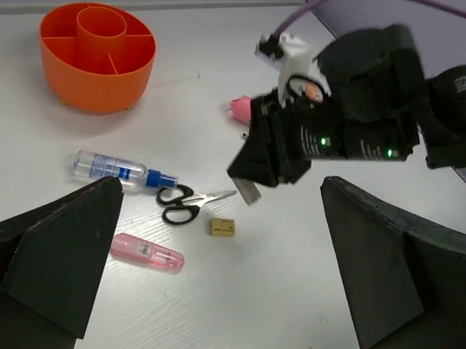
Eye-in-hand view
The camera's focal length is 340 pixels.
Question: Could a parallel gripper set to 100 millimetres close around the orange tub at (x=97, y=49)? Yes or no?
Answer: no

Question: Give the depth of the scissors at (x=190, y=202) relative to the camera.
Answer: About 463 millimetres.

